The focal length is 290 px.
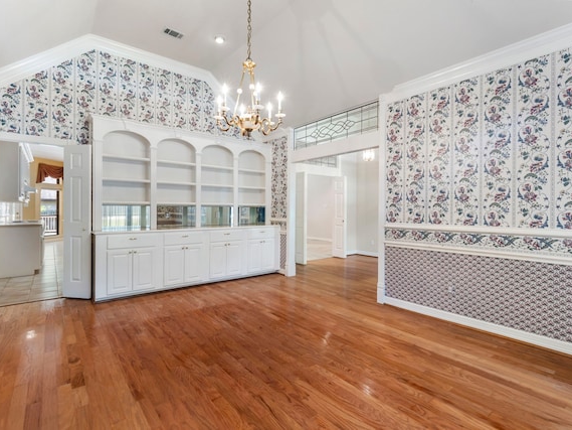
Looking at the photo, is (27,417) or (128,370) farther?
(128,370)

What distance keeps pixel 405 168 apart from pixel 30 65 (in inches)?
205

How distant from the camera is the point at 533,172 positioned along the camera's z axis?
2887mm

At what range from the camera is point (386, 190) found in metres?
4.07

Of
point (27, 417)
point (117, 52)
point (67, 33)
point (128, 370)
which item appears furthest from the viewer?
point (117, 52)

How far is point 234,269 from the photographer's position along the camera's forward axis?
17.0 ft

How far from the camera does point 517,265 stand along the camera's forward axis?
9.77ft

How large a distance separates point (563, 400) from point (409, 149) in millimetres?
2759

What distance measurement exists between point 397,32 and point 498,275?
283cm

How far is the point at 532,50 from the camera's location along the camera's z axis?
2868 mm

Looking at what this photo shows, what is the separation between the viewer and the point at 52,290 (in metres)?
4.43

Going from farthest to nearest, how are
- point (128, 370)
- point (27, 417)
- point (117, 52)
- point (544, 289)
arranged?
1. point (117, 52)
2. point (544, 289)
3. point (128, 370)
4. point (27, 417)

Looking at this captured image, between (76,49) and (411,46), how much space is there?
182 inches

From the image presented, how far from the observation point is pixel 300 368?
2.36 meters

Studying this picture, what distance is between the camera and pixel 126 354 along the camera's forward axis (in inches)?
99.2

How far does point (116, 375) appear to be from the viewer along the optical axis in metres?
2.21

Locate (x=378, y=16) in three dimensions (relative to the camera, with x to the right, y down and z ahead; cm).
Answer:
(101, -217, 325)

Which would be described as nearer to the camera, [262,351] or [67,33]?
[262,351]

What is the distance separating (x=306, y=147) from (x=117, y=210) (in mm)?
3326

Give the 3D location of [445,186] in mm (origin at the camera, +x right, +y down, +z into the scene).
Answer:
(1869, -330, 3493)

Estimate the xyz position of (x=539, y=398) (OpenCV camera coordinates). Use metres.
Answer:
(1.73, 1.25, 2.06)

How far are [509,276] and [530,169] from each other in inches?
42.1

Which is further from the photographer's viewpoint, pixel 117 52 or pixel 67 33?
pixel 117 52
